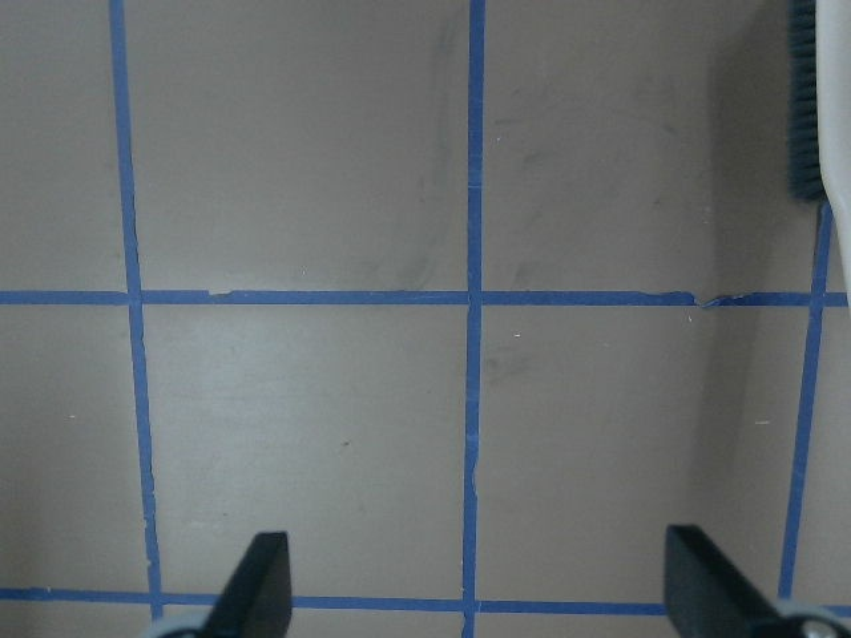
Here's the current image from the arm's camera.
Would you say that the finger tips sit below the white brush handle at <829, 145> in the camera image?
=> yes
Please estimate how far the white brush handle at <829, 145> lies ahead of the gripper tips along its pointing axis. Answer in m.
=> 0.217 m
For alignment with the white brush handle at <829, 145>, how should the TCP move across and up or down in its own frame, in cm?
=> right 22.6 cm and up 14.2 cm
